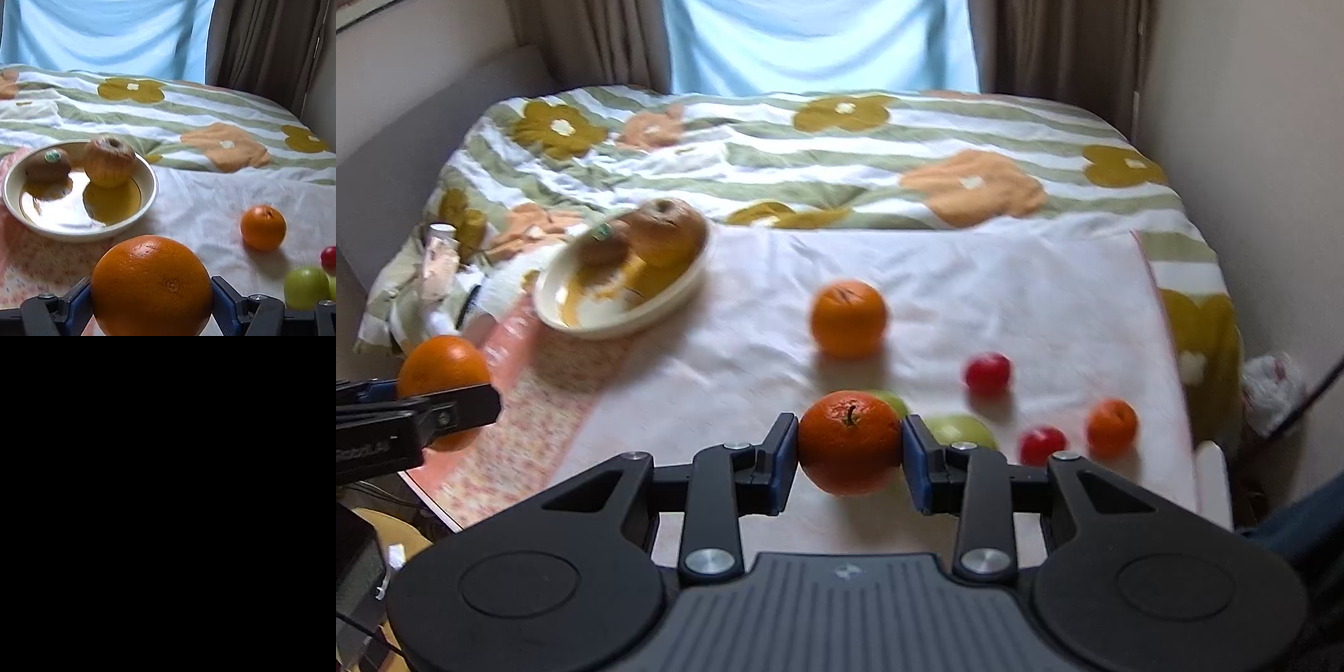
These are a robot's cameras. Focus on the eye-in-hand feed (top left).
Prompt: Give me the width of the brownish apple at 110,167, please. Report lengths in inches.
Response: 2.7 inches

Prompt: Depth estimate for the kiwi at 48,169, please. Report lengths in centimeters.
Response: 40.3 centimeters

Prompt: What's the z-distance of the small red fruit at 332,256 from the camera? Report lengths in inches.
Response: 14.5 inches

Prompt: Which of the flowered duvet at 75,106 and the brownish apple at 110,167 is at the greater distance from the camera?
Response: The flowered duvet

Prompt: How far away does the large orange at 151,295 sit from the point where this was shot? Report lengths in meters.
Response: 0.117 meters

